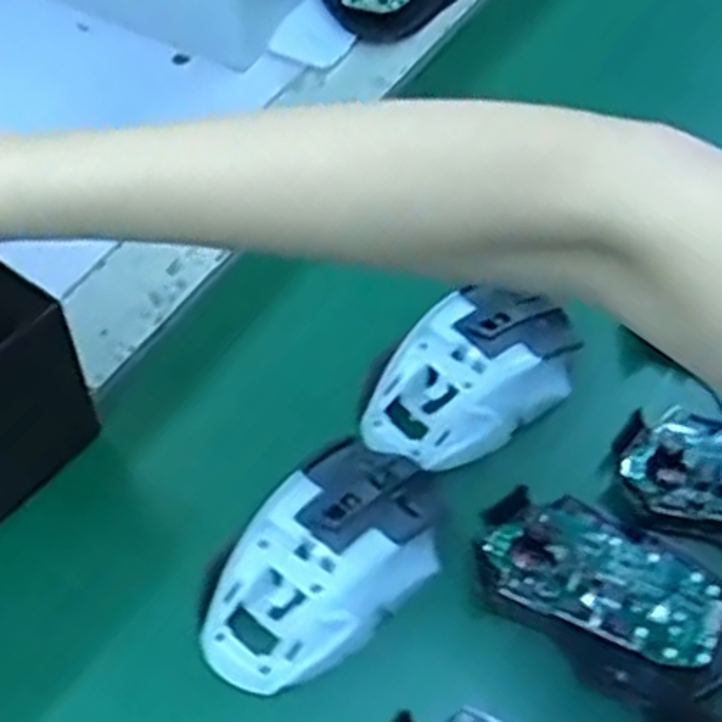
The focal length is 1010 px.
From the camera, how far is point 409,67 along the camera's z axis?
62.4cm

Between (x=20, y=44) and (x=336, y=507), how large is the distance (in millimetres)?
389

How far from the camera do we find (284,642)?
0.389m

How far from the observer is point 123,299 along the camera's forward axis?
19.80 inches

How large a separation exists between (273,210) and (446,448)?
6.70 inches

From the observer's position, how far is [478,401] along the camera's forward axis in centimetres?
44.5

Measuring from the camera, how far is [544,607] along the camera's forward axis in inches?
15.91

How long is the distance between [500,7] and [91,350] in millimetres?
815

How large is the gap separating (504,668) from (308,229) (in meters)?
0.260

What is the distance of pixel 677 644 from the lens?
1.304 feet

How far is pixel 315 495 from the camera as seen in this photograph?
40.4 centimetres

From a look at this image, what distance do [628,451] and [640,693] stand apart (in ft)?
0.368

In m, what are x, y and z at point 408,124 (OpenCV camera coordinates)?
(0.015, -0.071, 0.313)

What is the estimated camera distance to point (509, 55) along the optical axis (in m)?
1.178

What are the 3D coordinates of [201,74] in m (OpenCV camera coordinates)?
(-0.095, -0.171, 0.625)

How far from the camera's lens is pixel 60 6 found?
2.106 ft

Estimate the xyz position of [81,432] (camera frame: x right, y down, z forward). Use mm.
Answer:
(-119, 31, 433)
